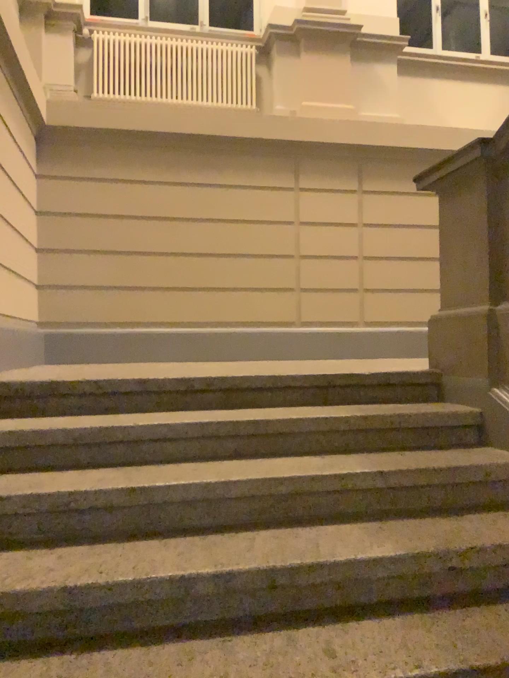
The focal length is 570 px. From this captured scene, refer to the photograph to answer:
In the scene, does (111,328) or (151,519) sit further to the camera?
(111,328)

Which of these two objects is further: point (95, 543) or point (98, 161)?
point (98, 161)

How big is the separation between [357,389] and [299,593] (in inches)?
47.8

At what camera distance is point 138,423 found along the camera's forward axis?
215 centimetres

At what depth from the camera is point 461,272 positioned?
101 inches

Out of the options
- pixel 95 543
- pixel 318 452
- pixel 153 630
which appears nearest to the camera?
pixel 153 630

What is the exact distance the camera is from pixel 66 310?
4.62m

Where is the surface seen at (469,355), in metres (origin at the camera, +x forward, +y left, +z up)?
(2.52, -0.96, -0.10)

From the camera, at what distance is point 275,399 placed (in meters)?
2.45

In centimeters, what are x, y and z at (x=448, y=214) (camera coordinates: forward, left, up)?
(261, -90, 54)

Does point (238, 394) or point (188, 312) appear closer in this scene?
point (238, 394)

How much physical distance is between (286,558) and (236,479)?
37cm

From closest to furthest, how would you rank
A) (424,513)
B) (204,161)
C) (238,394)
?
(424,513), (238,394), (204,161)

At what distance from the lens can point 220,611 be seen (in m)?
1.52

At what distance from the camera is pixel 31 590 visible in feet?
4.64

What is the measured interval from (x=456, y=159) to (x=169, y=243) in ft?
9.30

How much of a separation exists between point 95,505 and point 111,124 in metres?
3.84

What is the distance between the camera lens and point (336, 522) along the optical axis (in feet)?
6.21

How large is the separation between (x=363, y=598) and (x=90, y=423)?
113 centimetres

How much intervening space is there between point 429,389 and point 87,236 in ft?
10.5

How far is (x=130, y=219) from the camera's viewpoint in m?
4.79

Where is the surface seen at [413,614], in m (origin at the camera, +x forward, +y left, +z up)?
(1.54, -0.44, -0.77)

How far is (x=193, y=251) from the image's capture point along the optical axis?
4922mm
